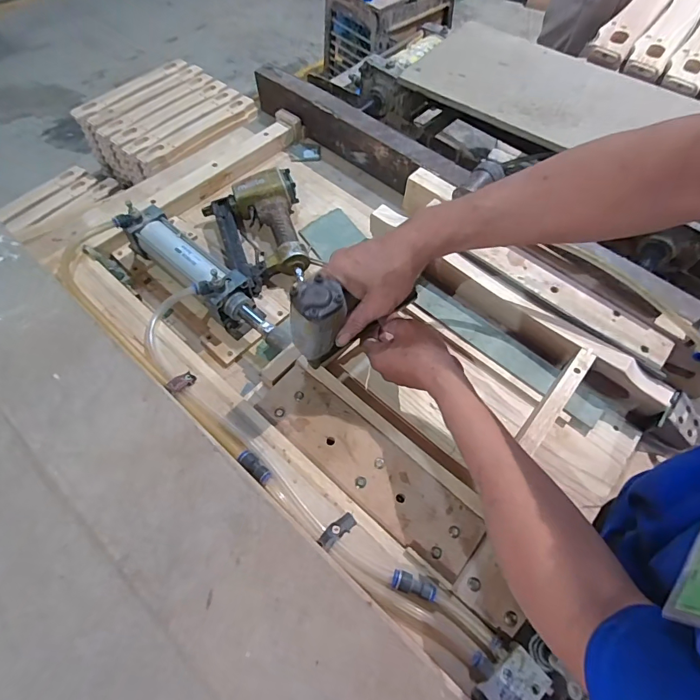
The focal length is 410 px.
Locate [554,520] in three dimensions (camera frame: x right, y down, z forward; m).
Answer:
(0.163, 0.136, 0.329)

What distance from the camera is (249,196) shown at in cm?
70.0

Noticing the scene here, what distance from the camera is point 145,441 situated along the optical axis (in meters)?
0.38

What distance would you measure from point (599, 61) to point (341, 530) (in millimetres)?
990

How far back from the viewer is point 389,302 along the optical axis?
1.386 feet

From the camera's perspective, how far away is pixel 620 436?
21.79 inches

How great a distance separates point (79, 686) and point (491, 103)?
3.038 feet

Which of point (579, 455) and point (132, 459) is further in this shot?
point (579, 455)

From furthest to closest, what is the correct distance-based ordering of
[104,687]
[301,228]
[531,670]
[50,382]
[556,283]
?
1. [301,228]
2. [556,283]
3. [50,382]
4. [531,670]
5. [104,687]

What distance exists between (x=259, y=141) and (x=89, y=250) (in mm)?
403

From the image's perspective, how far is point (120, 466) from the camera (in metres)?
0.37

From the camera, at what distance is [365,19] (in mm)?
1851

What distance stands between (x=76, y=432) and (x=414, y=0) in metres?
2.26

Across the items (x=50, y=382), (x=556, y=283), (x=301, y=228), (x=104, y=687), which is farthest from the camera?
(x=301, y=228)

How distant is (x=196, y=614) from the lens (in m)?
0.32

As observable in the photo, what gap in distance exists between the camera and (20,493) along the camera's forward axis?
0.36m

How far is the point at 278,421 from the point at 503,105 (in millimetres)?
679

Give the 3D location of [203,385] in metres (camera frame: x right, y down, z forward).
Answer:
(-0.174, 0.042, 0.488)

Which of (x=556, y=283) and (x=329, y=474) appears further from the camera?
(x=556, y=283)

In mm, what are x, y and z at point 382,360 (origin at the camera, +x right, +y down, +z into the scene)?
(38, 12, 473)

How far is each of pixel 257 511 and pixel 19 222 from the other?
1626 mm

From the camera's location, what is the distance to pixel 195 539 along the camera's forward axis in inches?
13.41

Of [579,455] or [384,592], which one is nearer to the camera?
[384,592]
